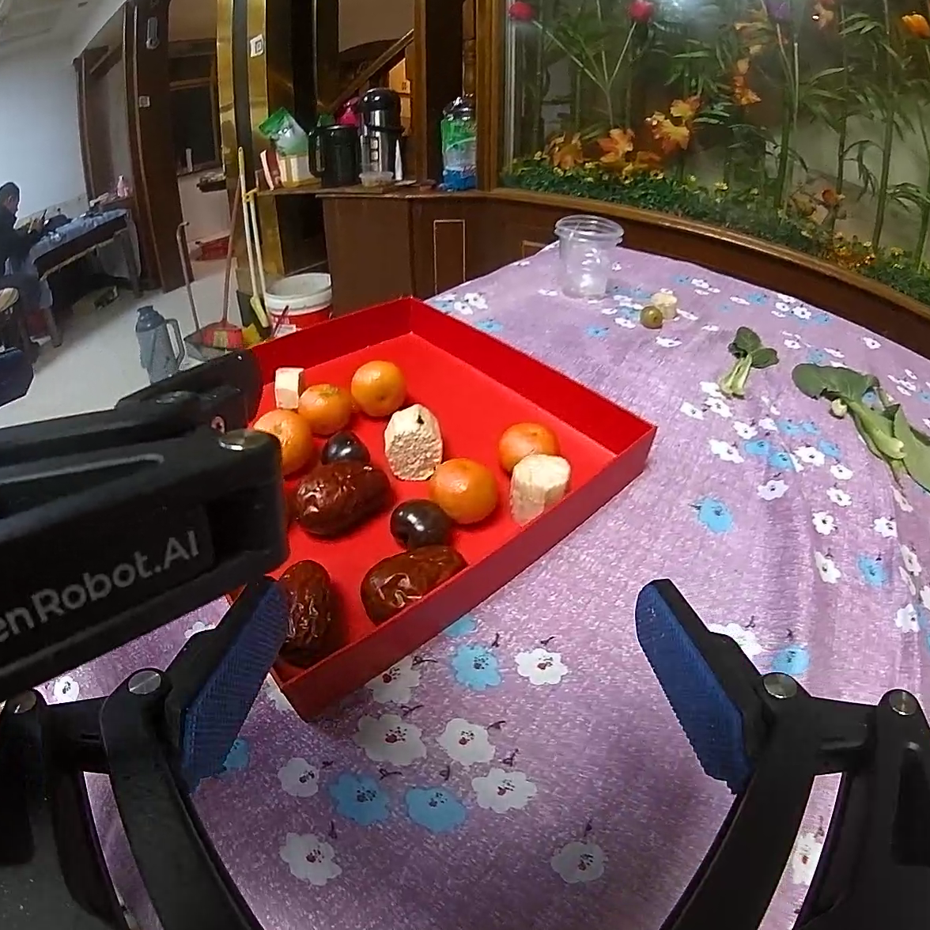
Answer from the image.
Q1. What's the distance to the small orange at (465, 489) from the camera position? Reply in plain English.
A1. The distance from the camera to the small orange at (465, 489) is 23 centimetres.

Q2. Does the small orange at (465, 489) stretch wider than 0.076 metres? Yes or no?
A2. No.

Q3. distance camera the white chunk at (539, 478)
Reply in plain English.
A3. Looking through the camera, the white chunk at (539, 478) is about 23 centimetres away.

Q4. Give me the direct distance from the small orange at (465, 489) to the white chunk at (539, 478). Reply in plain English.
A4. The vector from the small orange at (465, 489) to the white chunk at (539, 478) has a length of 4 centimetres.

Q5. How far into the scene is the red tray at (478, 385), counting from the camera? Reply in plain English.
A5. The camera is separated from the red tray at (478, 385) by 35 centimetres.

